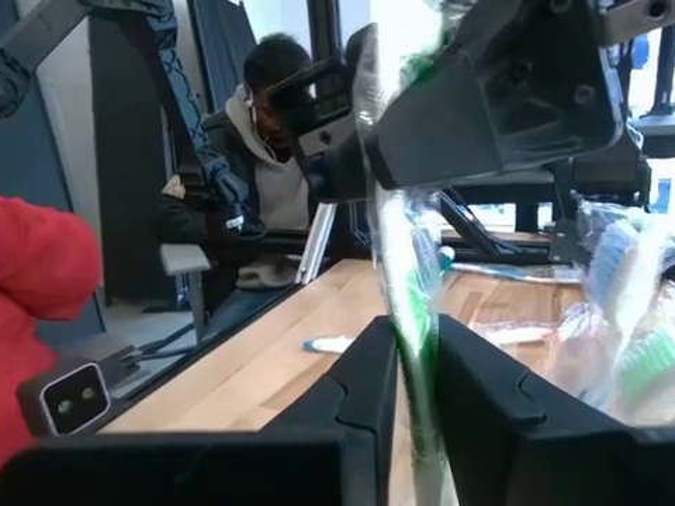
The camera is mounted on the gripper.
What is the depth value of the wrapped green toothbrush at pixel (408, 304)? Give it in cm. 9.3 centimetres.
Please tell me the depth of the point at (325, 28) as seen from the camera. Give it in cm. 59.2 centimetres.
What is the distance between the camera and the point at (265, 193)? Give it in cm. 133.6 centimetres.
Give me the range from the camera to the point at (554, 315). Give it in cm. 45.5 centimetres.
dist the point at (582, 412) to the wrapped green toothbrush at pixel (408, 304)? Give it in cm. 4.1 centimetres.
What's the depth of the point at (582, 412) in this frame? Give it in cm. 5.9 centimetres.
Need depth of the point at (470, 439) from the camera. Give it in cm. 7.2 centimetres.
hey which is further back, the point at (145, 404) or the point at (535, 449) The point at (145, 404).
